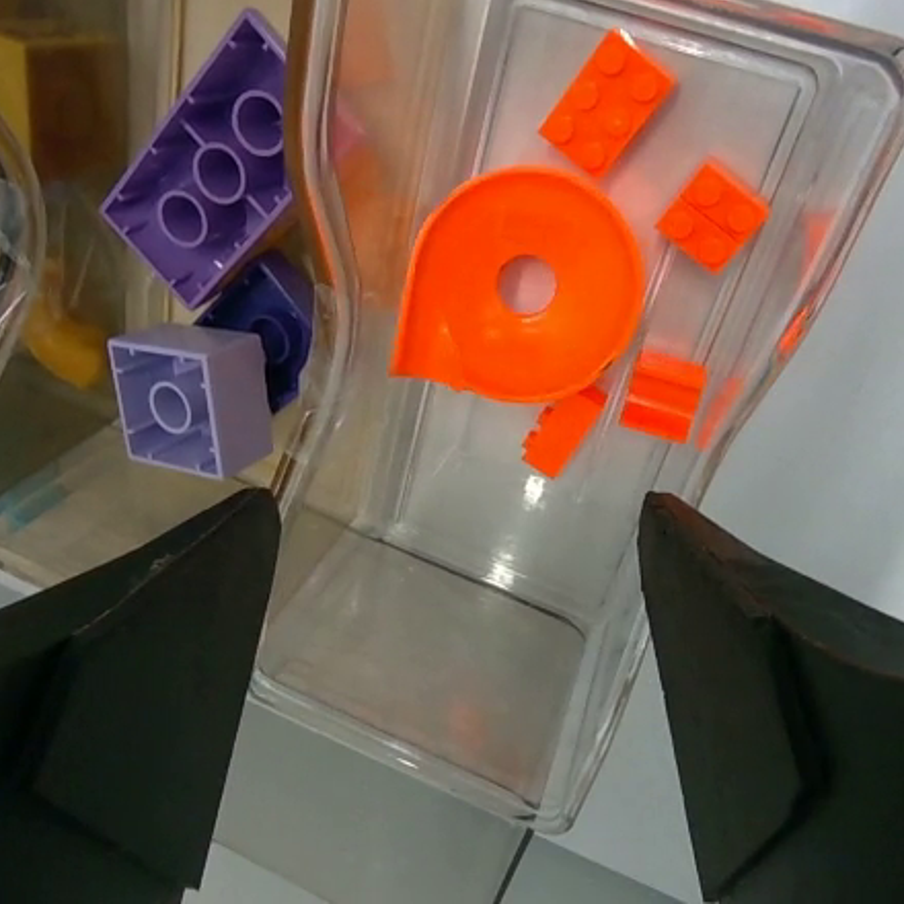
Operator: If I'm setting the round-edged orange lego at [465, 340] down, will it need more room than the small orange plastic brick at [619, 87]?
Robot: Yes.
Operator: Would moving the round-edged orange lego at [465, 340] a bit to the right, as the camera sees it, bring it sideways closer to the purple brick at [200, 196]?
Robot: No.
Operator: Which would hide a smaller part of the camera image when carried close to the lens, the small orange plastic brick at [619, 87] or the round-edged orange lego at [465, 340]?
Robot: The small orange plastic brick.
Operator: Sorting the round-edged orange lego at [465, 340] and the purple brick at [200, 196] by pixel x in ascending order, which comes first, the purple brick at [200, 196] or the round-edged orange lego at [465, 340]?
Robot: The purple brick.
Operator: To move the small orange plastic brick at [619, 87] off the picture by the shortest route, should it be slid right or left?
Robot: Right.
